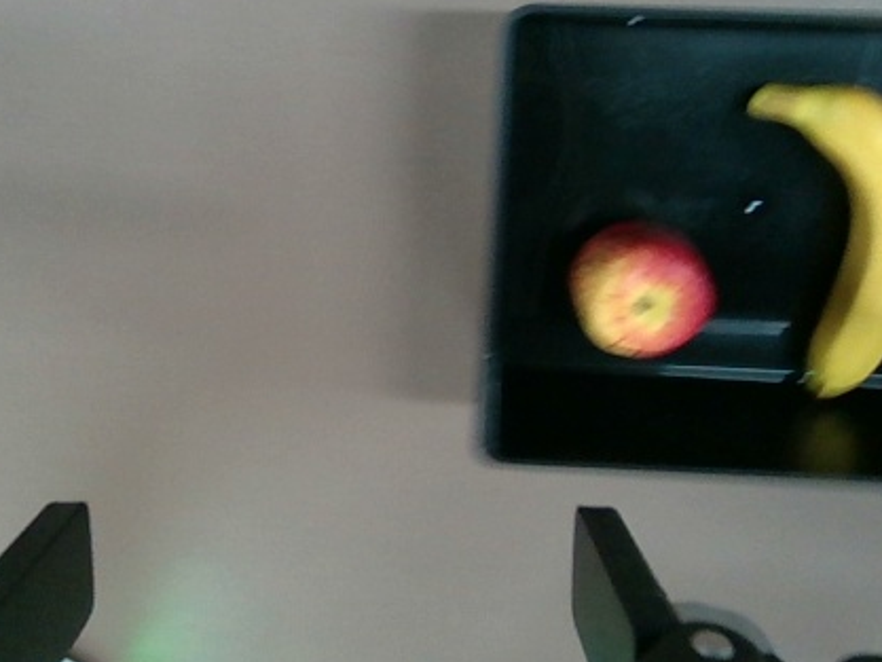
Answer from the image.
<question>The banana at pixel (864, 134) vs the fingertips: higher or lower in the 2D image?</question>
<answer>Higher.</answer>
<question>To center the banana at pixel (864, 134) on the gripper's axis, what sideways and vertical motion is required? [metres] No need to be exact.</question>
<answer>Right by 0.27 metres and up by 0.09 metres.</answer>
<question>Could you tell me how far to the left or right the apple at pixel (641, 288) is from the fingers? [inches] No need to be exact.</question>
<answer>Right by 6 inches.</answer>
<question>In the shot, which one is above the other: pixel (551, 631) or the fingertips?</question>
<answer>The fingertips.</answer>
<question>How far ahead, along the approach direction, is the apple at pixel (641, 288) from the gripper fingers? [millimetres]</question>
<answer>About 280 millimetres.</answer>
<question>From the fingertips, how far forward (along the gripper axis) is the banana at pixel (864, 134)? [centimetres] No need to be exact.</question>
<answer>About 28 centimetres.</answer>
